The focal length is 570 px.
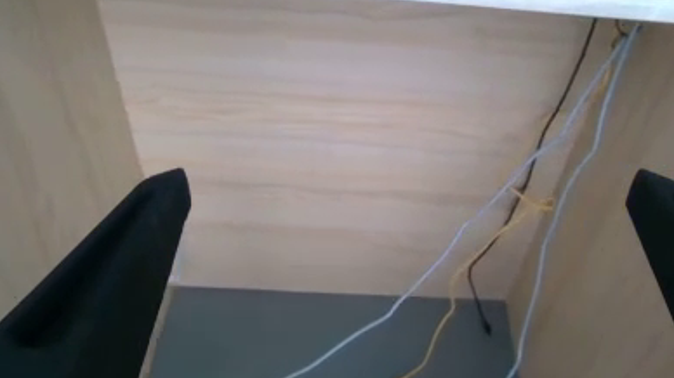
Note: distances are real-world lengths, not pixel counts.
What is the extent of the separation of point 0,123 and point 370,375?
80.0cm

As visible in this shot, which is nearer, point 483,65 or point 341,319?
point 483,65

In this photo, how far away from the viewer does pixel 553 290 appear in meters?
1.01

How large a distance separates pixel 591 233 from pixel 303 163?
1.588 feet

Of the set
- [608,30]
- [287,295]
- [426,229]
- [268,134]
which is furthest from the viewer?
[287,295]

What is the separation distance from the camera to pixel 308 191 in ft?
3.50

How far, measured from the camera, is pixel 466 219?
43.16 inches

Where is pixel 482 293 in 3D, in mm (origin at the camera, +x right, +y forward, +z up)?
(314, 1235, -227)

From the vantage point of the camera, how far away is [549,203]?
3.386 feet

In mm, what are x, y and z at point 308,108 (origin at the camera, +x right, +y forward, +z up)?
(-43, 938, 126)

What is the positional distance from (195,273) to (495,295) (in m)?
0.64

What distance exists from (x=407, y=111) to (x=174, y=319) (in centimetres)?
65.2

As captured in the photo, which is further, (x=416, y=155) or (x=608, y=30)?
(x=416, y=155)

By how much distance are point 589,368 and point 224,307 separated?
2.369 ft

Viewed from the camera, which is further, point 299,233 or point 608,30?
point 299,233

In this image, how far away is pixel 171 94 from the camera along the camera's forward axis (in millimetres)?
927

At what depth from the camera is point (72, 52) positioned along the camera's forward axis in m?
0.76

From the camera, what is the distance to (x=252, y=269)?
1232 mm

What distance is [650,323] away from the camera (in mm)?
714

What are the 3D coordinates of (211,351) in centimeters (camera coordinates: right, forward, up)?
(-24.7, 116.8, -32.4)

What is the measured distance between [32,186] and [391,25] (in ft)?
1.65

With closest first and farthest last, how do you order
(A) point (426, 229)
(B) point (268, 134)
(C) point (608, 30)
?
(C) point (608, 30) → (B) point (268, 134) → (A) point (426, 229)

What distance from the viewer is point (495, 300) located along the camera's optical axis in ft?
4.11
